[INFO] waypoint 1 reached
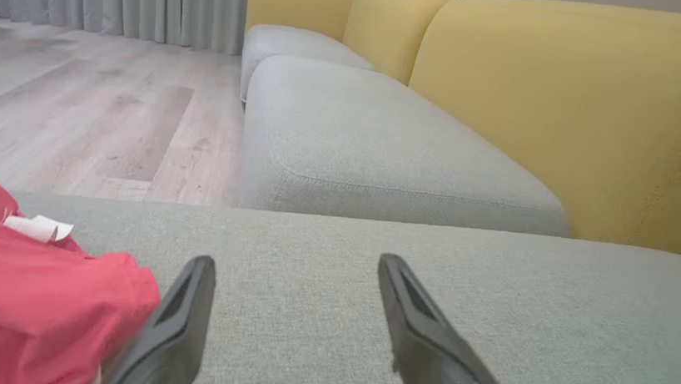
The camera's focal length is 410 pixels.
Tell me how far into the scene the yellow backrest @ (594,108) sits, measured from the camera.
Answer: The yellow backrest @ (594,108) appears at a camera distance of 31.9 inches.
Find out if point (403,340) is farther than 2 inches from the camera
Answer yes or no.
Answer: Yes
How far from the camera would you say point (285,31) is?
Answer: In this image, the depth of point (285,31) is roughly 90.4 inches.
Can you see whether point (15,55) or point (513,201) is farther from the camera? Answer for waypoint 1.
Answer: In terms of distance to the camera, between point (15,55) and point (513,201) the larger belongs to point (15,55).
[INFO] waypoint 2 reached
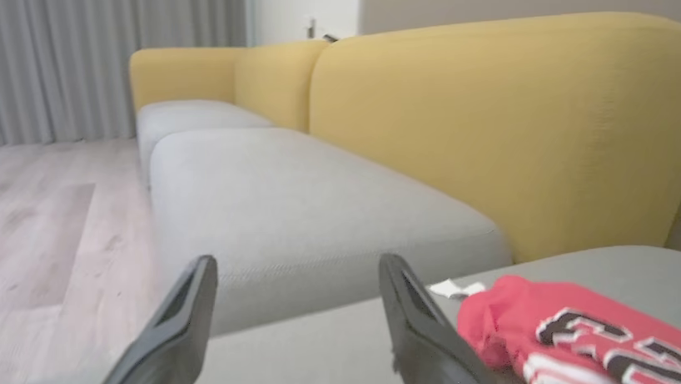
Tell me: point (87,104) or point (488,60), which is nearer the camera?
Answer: From the camera's viewpoint, the closer of point (87,104) and point (488,60) is point (488,60).
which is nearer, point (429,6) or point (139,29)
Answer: In this photo, of point (429,6) and point (139,29), the one closer to the camera is point (429,6).
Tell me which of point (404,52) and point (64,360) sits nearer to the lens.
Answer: When point (404,52) and point (64,360) are compared by distance to the camera, the closer is point (64,360).
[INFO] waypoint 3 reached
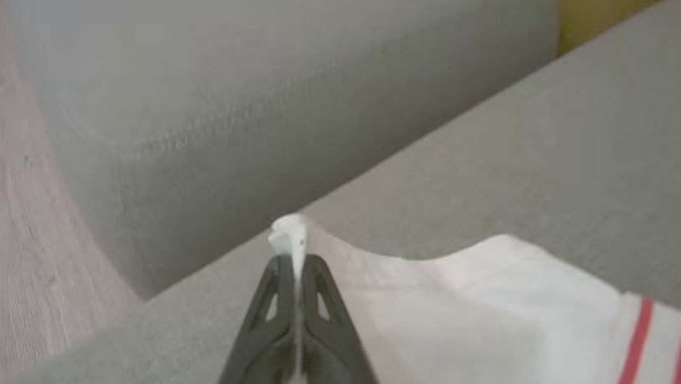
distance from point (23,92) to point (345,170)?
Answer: A string stretched from point (23,92) to point (345,170) would measure 38.5 inches.
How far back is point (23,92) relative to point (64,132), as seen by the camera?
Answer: Seen from the camera, point (23,92) lies further off than point (64,132) by about 23.6 inches.
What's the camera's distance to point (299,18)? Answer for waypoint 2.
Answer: The camera sees point (299,18) at a depth of 92.4 inches.
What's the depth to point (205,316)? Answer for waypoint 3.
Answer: In camera coordinates, point (205,316) has a depth of 6.6 inches.
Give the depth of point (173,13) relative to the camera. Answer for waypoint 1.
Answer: The photo places point (173,13) at a depth of 125.1 inches.
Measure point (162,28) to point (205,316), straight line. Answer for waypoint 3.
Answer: Straight-line distance, point (162,28) to point (205,316): 11.9 inches.
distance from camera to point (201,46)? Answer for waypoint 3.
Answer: Measured from the camera, point (201,46) is 13.8 inches away.
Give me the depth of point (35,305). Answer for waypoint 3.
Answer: The photo places point (35,305) at a depth of 22.3 inches.
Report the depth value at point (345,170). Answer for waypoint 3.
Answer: Measured from the camera, point (345,170) is 15.5 inches away.
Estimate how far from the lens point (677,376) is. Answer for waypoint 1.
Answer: The distance from the camera to point (677,376) comes out to 11.8 inches.
